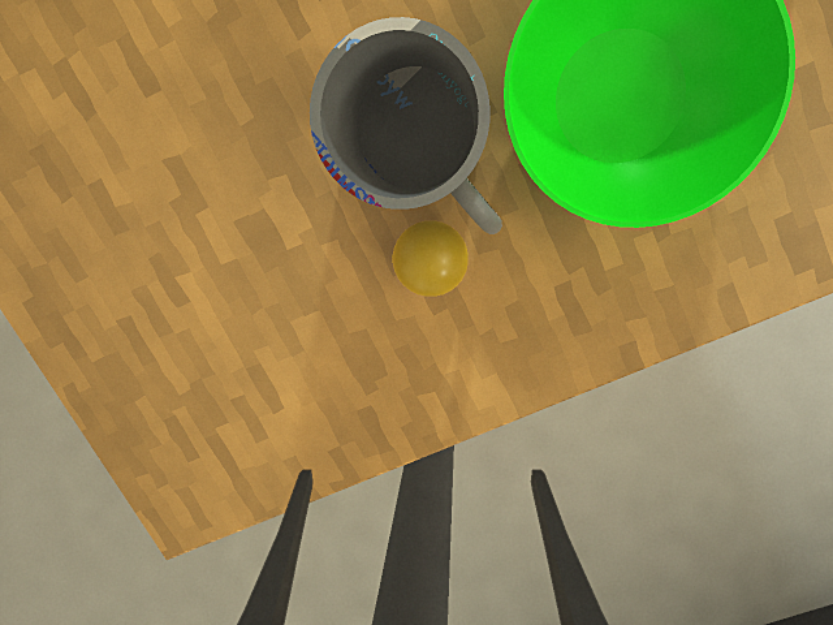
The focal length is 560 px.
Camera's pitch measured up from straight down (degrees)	15
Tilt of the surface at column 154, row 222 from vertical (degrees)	90
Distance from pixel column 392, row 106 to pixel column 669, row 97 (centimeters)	15.1
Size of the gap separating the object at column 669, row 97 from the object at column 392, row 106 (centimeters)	0.9
